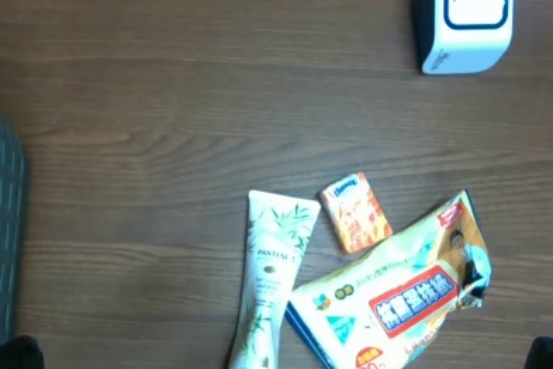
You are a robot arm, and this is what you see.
How wide does the hand have to open to take the orange box? Tell me briefly. About 0.052 m.
Sanity check: how long is the orange box really? Tell me briefly. Roughly 0.076 m at its longest.
The orange box near (349, 200) is how far from the white Pantene tube near (280, 214)? Tell me briefly. 0.074 m
